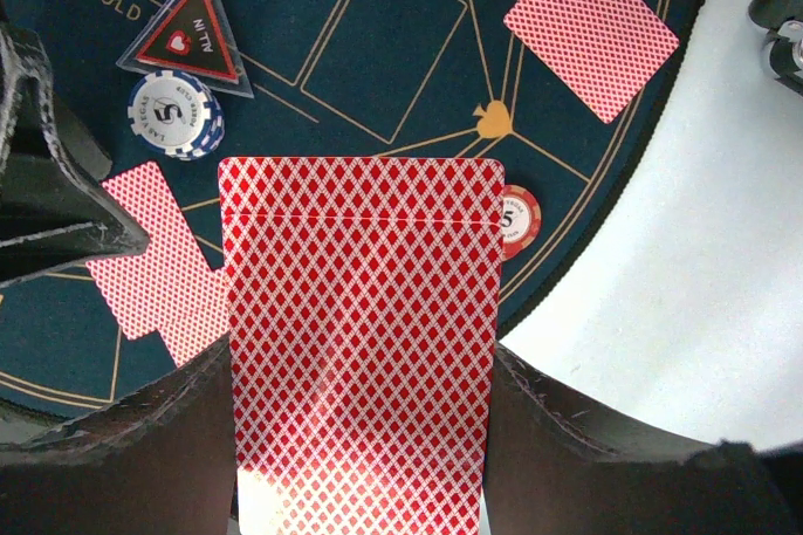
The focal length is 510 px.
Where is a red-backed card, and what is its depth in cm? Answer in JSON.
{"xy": [364, 245], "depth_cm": 11.1}
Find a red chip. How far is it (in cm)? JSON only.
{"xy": [522, 211], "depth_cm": 29.6}
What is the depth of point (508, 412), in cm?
10.1
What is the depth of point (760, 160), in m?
0.318
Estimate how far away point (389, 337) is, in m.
0.115
